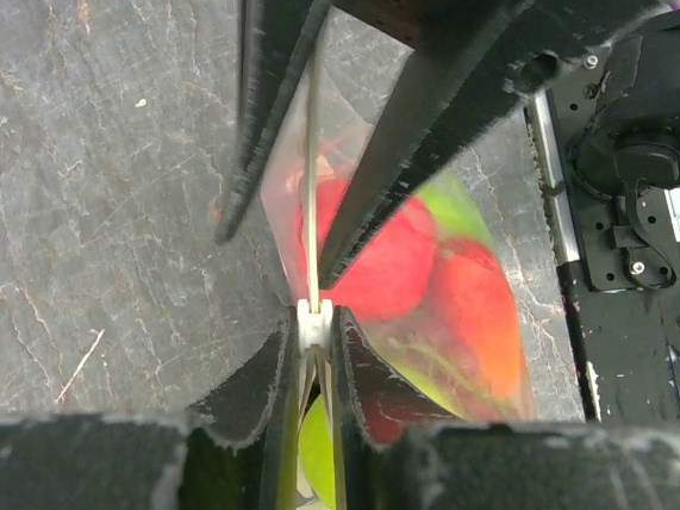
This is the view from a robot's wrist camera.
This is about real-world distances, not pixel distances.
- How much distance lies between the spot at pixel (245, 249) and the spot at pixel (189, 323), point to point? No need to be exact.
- approx. 75 mm
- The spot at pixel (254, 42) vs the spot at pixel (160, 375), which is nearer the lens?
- the spot at pixel (254, 42)
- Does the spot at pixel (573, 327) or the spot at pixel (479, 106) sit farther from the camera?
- the spot at pixel (573, 327)
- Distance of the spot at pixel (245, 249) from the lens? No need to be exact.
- approx. 423 mm
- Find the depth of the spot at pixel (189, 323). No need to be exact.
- approx. 414 mm
